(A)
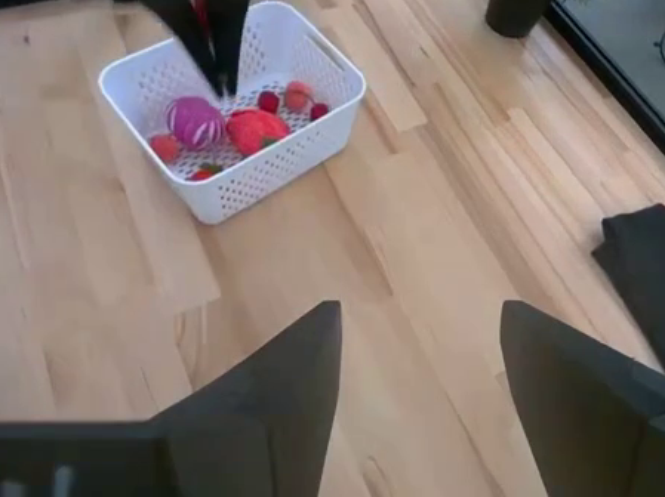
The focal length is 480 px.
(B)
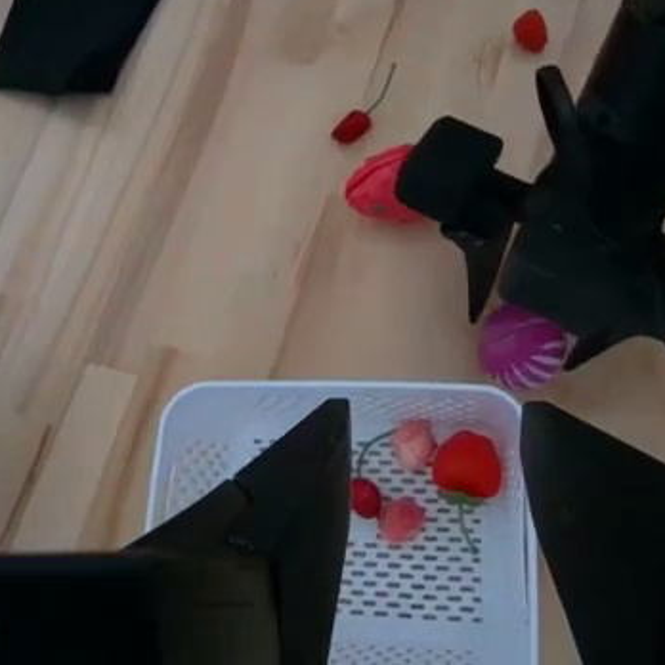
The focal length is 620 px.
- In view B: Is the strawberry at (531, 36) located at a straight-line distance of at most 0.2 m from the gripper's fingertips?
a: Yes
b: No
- b: No
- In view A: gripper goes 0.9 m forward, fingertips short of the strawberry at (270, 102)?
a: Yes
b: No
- b: No
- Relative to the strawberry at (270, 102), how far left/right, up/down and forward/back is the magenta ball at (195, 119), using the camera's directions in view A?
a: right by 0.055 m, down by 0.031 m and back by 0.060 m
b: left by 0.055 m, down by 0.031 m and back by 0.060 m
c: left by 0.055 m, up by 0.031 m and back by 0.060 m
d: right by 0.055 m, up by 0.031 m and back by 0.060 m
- b: left by 0.055 m, down by 0.031 m and back by 0.060 m
